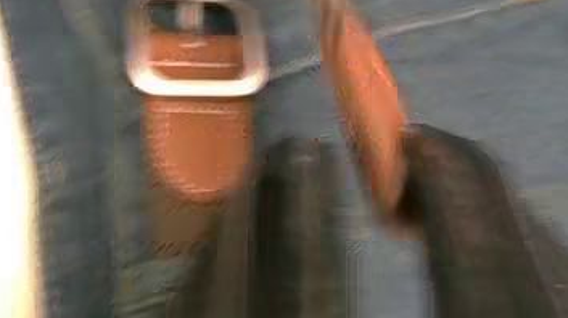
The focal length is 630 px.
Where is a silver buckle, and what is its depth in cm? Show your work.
Position in the image: (253, 76)
Edge pixels: (127, 46), (266, 46)
Size in the image = 266 - 127 = 139 px
Real size ~ 4.6 cm
Depth = focal length * real size / size in the image = 630 * 4.6 / 139 = 20.8 cm
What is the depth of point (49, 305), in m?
0.204
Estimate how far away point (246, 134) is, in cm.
20.2
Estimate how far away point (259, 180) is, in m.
0.081
